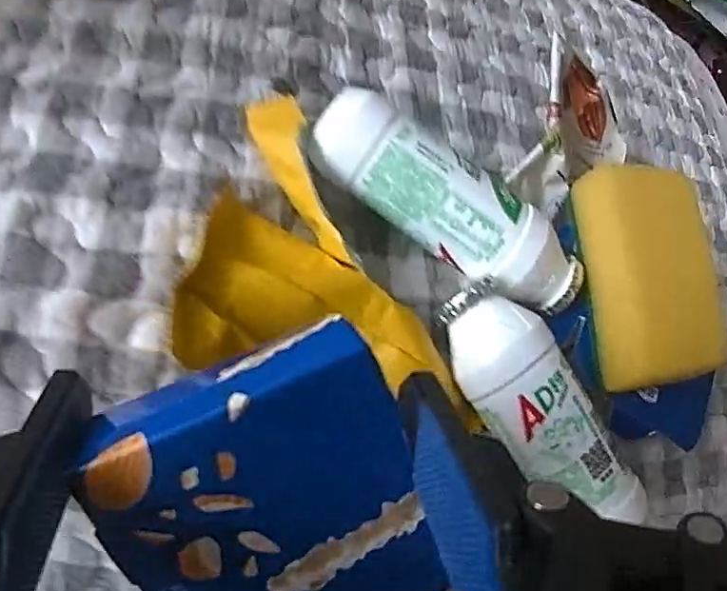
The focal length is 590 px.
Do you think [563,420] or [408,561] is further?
[563,420]

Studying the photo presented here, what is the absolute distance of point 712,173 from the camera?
34.5 centimetres

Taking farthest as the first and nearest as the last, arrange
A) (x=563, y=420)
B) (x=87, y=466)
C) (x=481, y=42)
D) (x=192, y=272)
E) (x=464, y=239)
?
(x=481, y=42) → (x=464, y=239) → (x=563, y=420) → (x=192, y=272) → (x=87, y=466)

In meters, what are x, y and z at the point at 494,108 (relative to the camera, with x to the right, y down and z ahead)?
(0.067, -0.090, 0.276)

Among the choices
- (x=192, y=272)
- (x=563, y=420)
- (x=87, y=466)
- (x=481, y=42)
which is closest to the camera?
(x=87, y=466)

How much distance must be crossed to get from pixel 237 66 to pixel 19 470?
191mm

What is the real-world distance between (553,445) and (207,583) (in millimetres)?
122

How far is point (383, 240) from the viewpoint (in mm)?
222

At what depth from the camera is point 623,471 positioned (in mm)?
185

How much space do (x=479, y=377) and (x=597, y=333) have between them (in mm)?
61

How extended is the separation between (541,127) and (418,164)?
12.3cm

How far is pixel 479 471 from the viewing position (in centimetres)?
8.8

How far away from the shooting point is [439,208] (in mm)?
201

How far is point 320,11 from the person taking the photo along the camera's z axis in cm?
25.5

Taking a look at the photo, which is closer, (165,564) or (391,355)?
(165,564)

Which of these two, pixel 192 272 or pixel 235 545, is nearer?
pixel 235 545

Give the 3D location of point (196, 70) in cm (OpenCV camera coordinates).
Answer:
(-6.4, -8.9, 21.3)

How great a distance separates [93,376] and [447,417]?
0.11 meters

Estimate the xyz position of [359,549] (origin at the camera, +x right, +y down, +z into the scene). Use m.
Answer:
(0.001, 0.050, 0.108)

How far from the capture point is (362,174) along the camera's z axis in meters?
0.20

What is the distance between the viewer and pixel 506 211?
20.4cm

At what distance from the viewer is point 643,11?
15.82 inches
